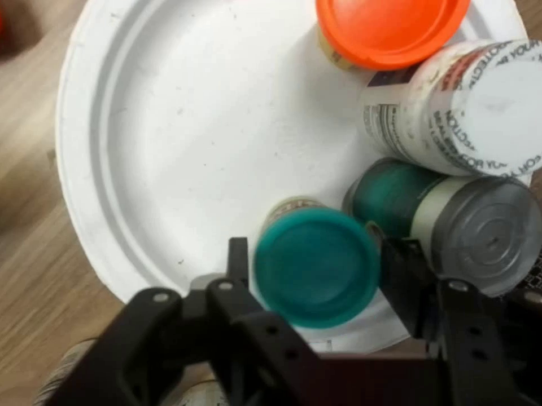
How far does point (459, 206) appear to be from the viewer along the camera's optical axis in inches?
5.55

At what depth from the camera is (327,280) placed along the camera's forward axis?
0.536ft

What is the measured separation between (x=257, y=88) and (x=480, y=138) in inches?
4.09

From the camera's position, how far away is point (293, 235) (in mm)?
159

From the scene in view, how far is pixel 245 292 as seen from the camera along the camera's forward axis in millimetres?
120

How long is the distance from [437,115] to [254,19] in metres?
0.101

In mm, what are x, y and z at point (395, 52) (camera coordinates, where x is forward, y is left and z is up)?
(146, -42, 52)

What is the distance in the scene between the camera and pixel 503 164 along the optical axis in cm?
12.8

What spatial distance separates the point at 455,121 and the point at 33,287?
0.211 metres

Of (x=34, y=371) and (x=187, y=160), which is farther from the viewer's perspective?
(x=34, y=371)

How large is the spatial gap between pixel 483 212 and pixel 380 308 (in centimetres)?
9.2

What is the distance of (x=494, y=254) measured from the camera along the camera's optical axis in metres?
0.145

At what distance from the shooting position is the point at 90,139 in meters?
0.179

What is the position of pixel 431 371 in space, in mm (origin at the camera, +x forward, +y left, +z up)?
(94, -35, -37)

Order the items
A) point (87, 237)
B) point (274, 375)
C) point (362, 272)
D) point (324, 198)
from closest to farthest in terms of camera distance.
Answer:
point (274, 375)
point (362, 272)
point (87, 237)
point (324, 198)

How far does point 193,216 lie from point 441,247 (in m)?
0.116

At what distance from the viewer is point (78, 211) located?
18.5 cm

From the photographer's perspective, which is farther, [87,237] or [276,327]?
[87,237]

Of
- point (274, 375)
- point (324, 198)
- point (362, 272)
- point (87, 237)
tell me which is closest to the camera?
point (274, 375)

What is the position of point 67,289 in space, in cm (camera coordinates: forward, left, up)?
(21.4, 10.9, -4.6)

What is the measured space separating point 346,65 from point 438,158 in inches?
2.96

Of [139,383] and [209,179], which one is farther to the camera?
[209,179]

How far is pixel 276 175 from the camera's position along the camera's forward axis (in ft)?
0.680
